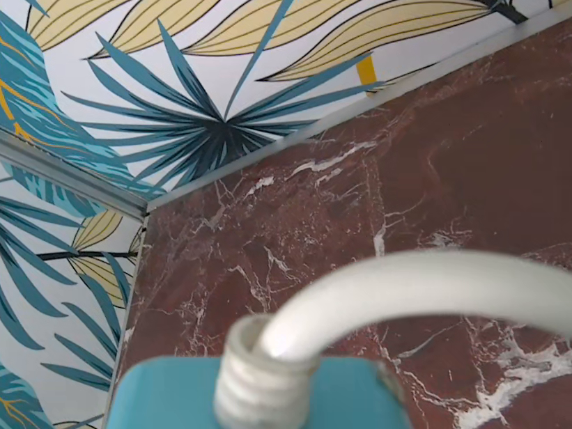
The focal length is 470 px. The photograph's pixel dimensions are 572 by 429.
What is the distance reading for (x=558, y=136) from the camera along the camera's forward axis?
0.391 metres

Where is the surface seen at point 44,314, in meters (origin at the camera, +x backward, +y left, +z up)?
(-0.727, 0.395, -0.152)

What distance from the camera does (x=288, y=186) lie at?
59.2 centimetres

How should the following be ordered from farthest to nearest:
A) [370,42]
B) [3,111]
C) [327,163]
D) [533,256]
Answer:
[3,111]
[327,163]
[370,42]
[533,256]

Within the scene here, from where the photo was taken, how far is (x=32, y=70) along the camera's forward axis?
600 millimetres

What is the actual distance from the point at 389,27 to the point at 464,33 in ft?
0.244

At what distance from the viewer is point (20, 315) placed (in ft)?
2.294

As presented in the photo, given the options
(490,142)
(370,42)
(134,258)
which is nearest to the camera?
(490,142)

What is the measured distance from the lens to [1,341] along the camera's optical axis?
672mm

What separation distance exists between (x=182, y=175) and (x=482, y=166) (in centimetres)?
49.8

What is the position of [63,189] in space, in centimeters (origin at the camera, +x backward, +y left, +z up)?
(-79.6, 39.1, 3.9)

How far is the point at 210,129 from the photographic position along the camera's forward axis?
26.29 inches

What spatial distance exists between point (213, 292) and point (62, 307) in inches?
12.29

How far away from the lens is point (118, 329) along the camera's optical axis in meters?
0.818

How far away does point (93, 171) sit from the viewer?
80.6 cm

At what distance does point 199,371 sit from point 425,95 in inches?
18.50

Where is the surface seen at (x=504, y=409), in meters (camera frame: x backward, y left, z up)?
(-0.341, -0.155, -0.131)

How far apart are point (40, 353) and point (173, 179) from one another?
33.8 cm

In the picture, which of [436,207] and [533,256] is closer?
[533,256]

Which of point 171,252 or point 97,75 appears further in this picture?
point 171,252

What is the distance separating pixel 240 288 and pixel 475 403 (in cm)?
30.7

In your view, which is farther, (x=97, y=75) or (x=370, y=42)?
(x=97, y=75)

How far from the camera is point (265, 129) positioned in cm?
65.4
